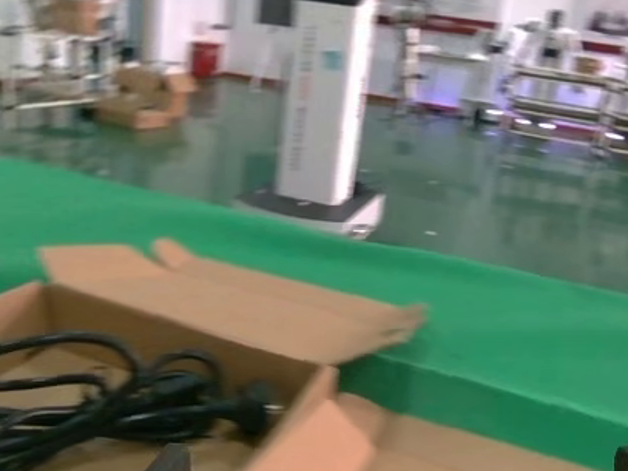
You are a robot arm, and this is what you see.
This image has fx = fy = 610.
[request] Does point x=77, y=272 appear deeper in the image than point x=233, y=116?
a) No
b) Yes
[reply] a)
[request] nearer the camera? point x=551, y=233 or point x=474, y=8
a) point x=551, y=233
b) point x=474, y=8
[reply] a)
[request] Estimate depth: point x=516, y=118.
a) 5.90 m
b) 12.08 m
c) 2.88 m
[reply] a)
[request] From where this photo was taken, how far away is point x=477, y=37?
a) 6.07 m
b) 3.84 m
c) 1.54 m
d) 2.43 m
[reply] a)
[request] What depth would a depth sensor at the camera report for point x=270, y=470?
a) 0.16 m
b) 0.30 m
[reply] b)
